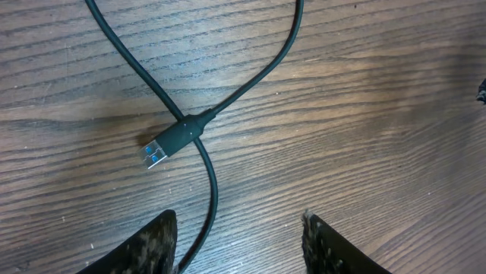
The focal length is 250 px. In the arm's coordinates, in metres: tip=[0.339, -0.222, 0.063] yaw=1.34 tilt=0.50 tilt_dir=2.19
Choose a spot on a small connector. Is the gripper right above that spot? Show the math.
Small connector: at (153, 155)
Spot straight below the gripper: (205, 179)
Error right in the image ~ -0.032 m
Error up in the image ~ 0.019 m
Image right, in the arm's axes = (cos(yaw), sin(yaw)) = (cos(1.34), sin(1.34)) = (0.229, 0.973)
Image up, in the arm's axes = (-sin(yaw), cos(yaw)) = (-0.973, 0.229)
Move = error right * image right + error up * image up = -0.032 * (0.229, 0.973) + 0.019 * (-0.973, 0.229) = (-0.026, -0.027) m
Target = tip + move = (0.339, -0.222) + (-0.026, -0.027) = (0.313, -0.249) m
Distance to move = sqrt((-0.026)**2 + (-0.027)**2) = 0.037 m
Lined up (within 0.02 m)? 0.037 >= 0.02, so no
